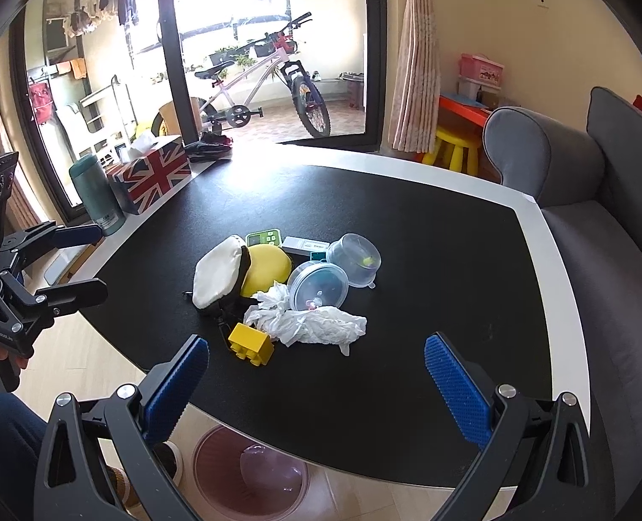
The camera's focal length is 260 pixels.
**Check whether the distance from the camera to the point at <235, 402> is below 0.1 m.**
no

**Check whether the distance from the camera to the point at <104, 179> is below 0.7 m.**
yes

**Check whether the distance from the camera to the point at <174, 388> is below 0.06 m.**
no

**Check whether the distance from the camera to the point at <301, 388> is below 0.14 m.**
no

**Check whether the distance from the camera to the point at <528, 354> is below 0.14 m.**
no

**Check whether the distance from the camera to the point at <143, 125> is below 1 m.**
no

